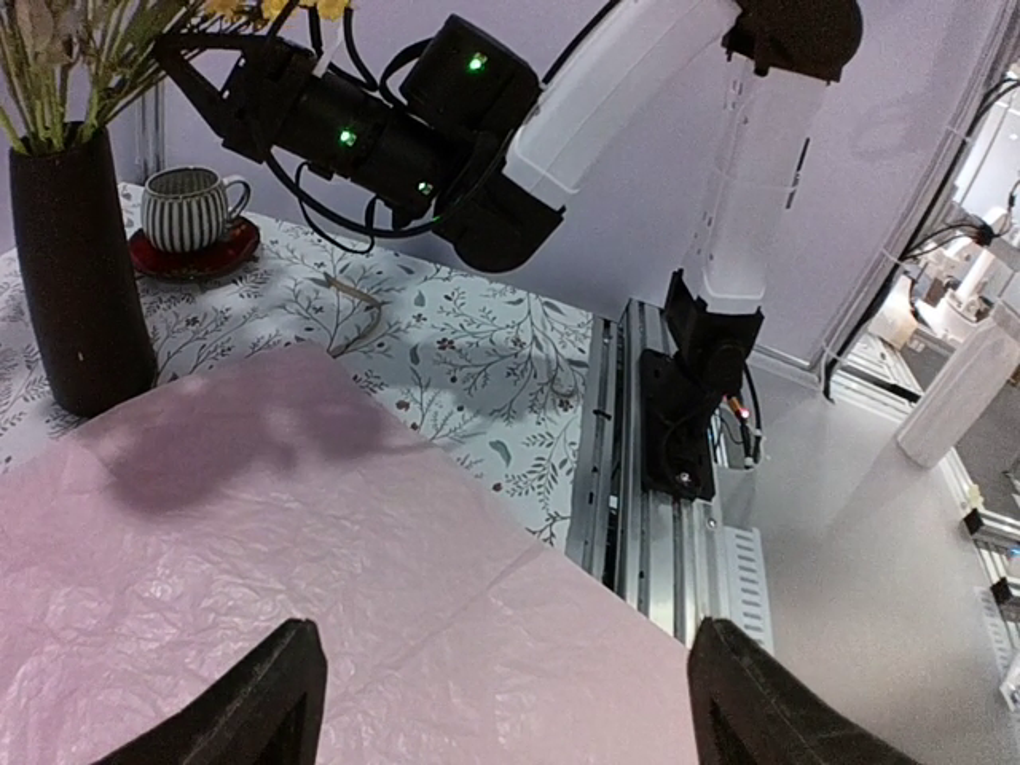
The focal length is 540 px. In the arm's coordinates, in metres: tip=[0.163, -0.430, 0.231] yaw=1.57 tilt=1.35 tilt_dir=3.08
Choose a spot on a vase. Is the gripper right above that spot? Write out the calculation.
Vase: at (86, 314)
Where the gripper would land: below the image
Error right in the image ≈ -0.268 m
Error up in the image ≈ 0.219 m
Image right, in the arm's axes = (cos(yaw), sin(yaw)) = (cos(1.57), sin(1.57)) = (0.001, 1.000)
Image up, in the arm's axes = (-sin(yaw), cos(yaw)) = (-1.000, 0.001)
Move = error right × image right + error up × image up = -0.268 × (0.001, 1.000) + 0.219 × (-1.000, 0.001) = (-0.219, -0.268) m
New position = tip + move = (0.163, -0.430) + (-0.219, -0.268) = (-0.056, -0.698) m
Distance to move = √((-0.219)² + (-0.268)²) = 0.346 m
Lined up (within 0.02 m)? 0.346 ≥ 0.02, so no
